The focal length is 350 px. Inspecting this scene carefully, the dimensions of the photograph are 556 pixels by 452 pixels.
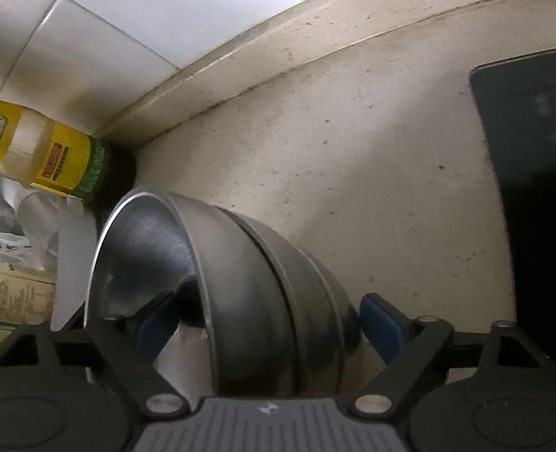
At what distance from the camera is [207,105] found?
29.6 centimetres

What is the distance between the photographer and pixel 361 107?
20.9cm

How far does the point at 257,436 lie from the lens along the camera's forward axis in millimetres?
49

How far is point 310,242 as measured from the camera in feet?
0.68

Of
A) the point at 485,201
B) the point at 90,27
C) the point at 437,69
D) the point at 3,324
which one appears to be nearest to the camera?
the point at 485,201

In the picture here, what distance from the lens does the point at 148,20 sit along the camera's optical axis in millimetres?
215

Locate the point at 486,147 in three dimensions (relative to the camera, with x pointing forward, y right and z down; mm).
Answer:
(159, 109, -40)

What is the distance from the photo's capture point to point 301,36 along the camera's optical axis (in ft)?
0.73

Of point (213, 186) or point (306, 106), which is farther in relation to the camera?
point (213, 186)

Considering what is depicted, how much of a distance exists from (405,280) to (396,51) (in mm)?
145

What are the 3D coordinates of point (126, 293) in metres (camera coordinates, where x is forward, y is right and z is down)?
(0.165, -0.075, 0.034)

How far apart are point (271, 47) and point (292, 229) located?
0.13m

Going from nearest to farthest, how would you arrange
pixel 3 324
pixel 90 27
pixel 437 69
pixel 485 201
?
pixel 485 201, pixel 437 69, pixel 90 27, pixel 3 324

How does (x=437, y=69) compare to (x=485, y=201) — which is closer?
(x=485, y=201)

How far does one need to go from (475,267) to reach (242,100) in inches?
8.48

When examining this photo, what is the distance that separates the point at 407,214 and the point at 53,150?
0.29m

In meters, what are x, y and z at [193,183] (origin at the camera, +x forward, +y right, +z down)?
(0.287, -0.070, -0.035)

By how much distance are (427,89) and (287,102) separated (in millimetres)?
103

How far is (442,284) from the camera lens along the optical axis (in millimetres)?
158

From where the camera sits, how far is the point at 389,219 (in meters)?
0.18

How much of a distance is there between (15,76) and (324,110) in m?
0.29

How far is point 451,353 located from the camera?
85 millimetres

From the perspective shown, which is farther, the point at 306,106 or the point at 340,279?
the point at 306,106
